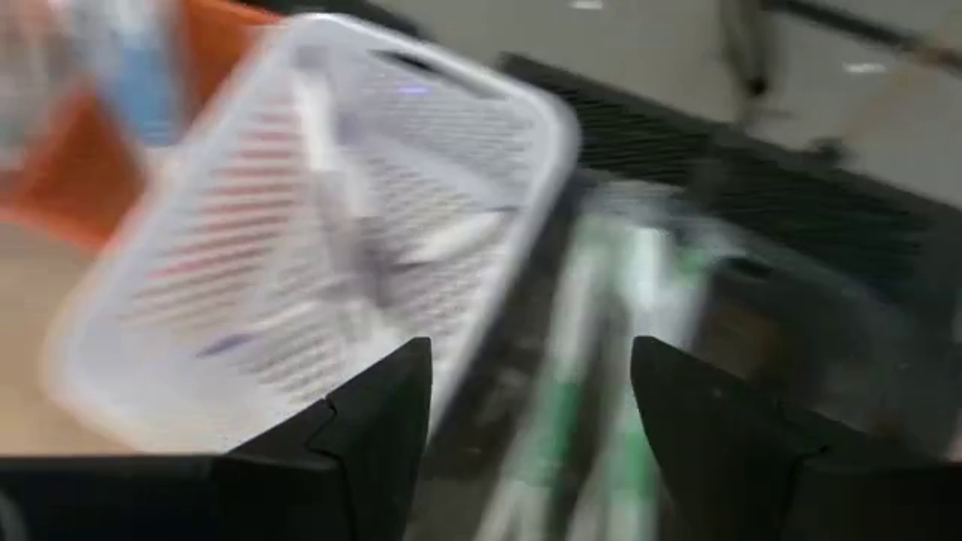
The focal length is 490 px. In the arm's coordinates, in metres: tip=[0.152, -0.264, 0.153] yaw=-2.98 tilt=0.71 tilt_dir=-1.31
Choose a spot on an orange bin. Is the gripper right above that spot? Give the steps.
Orange bin: pixel (78, 181)
Spot straight below the gripper: (528, 410)
Gap right in the image: about -0.253 m
Gap up in the image: about 0.124 m
Image right, in the arm's axes = (cos(yaw), sin(yaw)) = (cos(-2.98), sin(-2.98)) = (-0.987, -0.161)
Image up, in the arm's axes = (-sin(yaw), cos(yaw)) = (0.161, -0.987)
Move = gap right * image right + gap up * image up = -0.253 * (-0.987, -0.161) + 0.124 * (0.161, -0.987) = (0.270, -0.082) m
Target = tip + move = (0.152, -0.264) + (0.270, -0.082) = (0.422, -0.346) m
Distance to move = sqrt(0.270^2 + (-0.082)^2) = 0.282 m
Lined up (within 0.02 m)? 0.282 >= 0.02, so no
